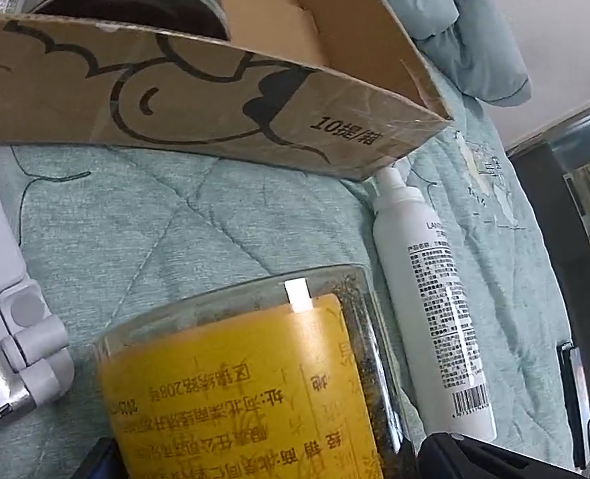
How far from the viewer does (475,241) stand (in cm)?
36.9

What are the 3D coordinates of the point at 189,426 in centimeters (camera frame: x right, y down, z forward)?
(-2.3, 4.1, 8.2)

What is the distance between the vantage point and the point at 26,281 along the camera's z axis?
0.123 meters

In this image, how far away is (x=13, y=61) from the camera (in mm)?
106

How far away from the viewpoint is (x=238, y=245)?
0.647 ft

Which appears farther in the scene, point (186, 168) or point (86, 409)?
point (186, 168)

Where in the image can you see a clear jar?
(266, 450)

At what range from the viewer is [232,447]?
0.080 m

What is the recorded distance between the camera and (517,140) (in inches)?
90.64

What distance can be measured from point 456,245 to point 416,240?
10.8 centimetres

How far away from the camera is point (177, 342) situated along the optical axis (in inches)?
3.40

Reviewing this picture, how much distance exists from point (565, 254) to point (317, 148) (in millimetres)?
2544

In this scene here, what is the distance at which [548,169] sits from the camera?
225.8 cm

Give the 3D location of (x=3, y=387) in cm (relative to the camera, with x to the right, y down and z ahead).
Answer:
(-8.7, 4.0, 9.4)

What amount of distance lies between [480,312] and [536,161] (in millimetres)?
2502

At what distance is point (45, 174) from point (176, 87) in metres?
0.065

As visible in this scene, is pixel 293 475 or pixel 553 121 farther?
pixel 553 121

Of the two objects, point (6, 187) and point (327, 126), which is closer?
point (6, 187)

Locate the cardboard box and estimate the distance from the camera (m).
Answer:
(71, 89), 0.130 m
